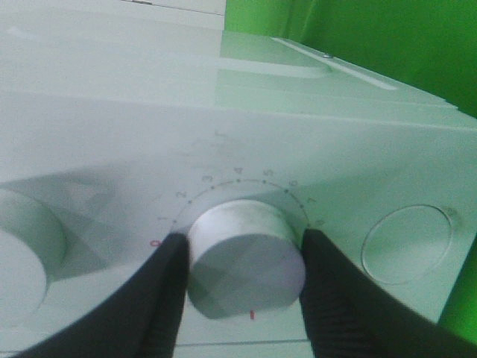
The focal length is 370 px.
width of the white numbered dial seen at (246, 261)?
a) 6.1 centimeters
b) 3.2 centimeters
b
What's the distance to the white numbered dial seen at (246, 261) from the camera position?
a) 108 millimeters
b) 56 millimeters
a
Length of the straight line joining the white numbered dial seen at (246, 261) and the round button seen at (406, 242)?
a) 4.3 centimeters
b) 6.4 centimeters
b
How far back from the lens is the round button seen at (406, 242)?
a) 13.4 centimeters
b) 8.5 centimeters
a
